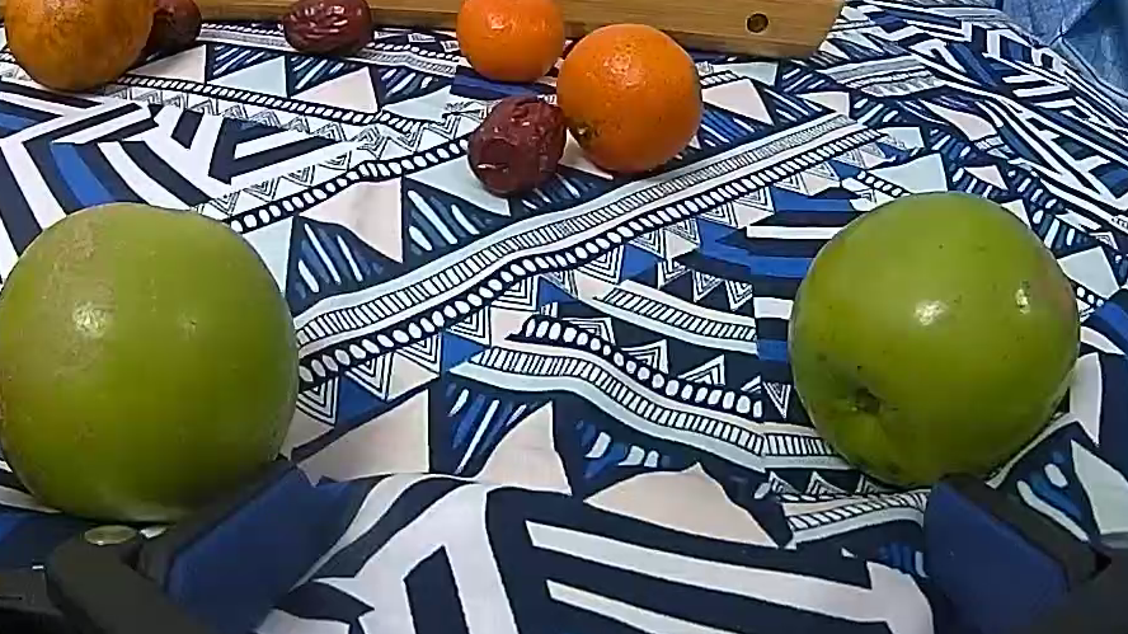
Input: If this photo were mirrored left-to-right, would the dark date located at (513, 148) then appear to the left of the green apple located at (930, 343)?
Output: No
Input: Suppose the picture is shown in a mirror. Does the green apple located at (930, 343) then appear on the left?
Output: Yes
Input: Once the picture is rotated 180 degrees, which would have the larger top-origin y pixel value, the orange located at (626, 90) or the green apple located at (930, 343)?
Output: The orange
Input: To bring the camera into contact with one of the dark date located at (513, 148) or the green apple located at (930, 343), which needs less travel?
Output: The green apple
